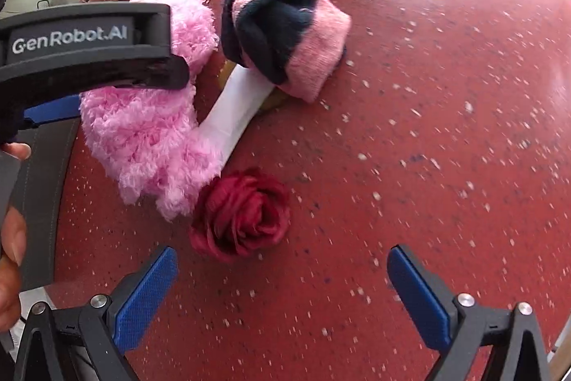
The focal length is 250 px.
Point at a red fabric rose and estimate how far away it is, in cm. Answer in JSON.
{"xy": [243, 215], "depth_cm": 11.5}
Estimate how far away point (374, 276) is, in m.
0.134
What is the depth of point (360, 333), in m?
0.133
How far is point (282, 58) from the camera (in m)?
0.110
